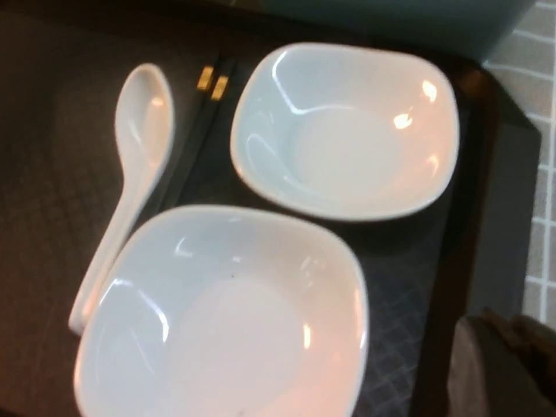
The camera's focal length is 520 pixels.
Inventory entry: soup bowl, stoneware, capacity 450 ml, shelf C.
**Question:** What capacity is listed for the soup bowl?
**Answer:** The soup bowl's listed capacity is 450 ml.

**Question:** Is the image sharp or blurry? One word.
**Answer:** Blurry

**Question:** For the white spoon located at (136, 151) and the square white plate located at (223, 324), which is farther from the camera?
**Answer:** the white spoon

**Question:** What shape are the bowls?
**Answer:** Square with rounded corners

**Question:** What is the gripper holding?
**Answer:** The gripper doesn't appear to be holding anything.

